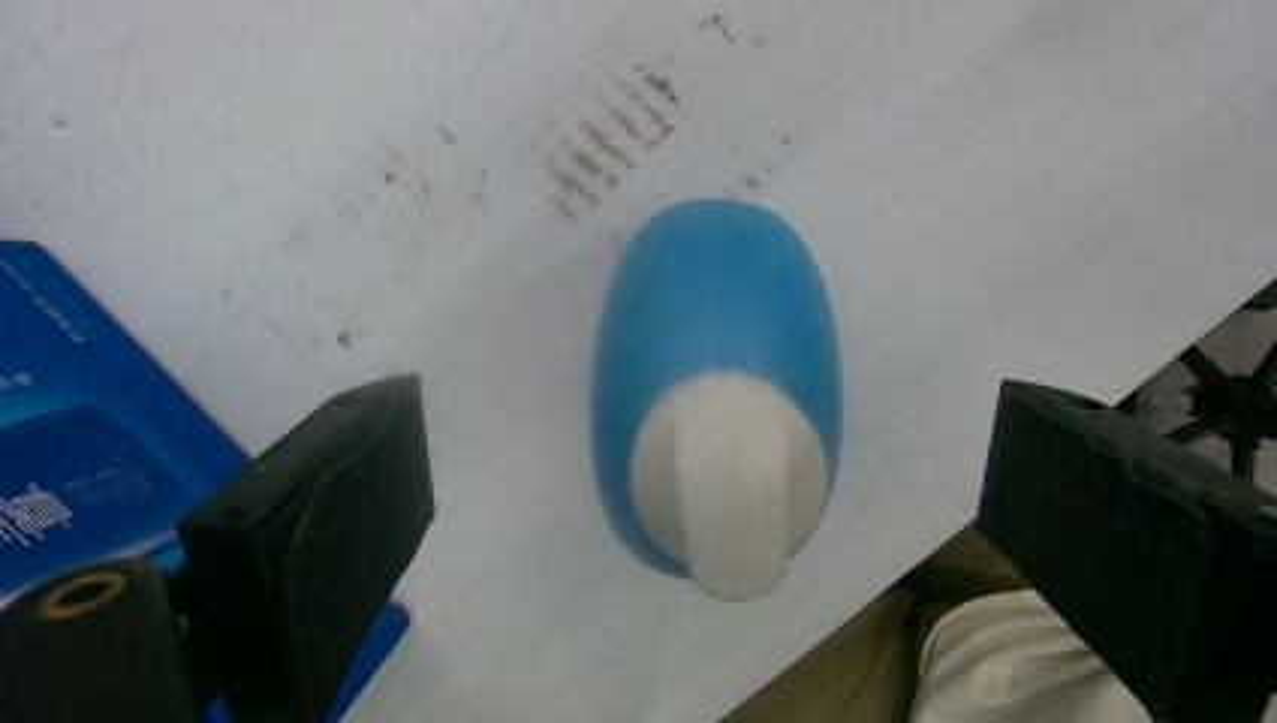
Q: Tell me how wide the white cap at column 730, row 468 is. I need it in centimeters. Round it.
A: 3 centimeters
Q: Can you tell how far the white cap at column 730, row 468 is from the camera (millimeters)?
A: 100 millimeters
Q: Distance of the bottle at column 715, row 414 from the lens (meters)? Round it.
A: 0.10 meters
